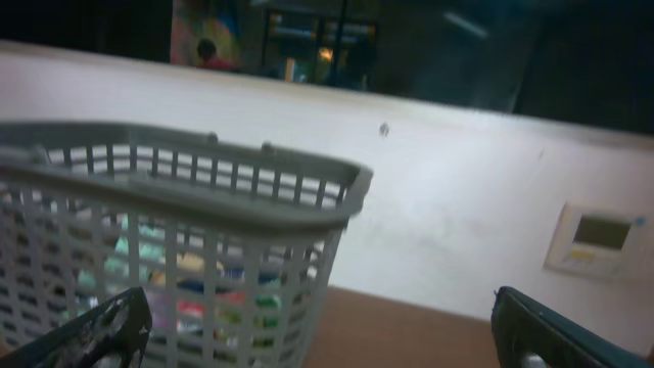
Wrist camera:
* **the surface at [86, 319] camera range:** 7 centimetres.
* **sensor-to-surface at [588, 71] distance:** 56 centimetres.
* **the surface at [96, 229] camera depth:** 28 centimetres.
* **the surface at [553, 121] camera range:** 58 centimetres.
